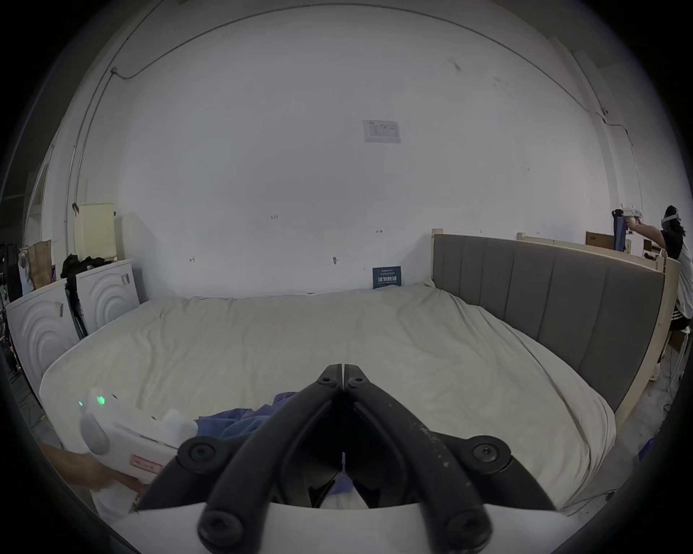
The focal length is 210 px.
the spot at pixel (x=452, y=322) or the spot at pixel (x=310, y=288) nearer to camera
The spot at pixel (x=452, y=322).
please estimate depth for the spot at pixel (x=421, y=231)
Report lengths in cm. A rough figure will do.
118 centimetres.
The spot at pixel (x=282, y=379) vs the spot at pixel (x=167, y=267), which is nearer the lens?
The spot at pixel (x=282, y=379).
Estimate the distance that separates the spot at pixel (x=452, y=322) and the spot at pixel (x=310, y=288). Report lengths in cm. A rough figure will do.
82 centimetres.
